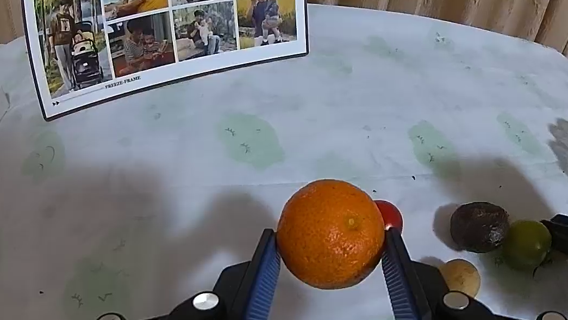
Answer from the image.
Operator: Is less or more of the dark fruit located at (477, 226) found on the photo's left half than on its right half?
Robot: less
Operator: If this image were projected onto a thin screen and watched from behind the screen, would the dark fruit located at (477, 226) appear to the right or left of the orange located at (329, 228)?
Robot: left
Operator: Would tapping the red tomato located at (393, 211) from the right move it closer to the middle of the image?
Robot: yes
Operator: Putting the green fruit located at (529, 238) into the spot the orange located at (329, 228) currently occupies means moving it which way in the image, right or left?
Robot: left
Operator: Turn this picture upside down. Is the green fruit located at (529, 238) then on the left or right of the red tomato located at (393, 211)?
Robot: left
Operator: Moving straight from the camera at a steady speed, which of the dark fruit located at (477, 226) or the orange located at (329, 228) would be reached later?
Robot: the dark fruit
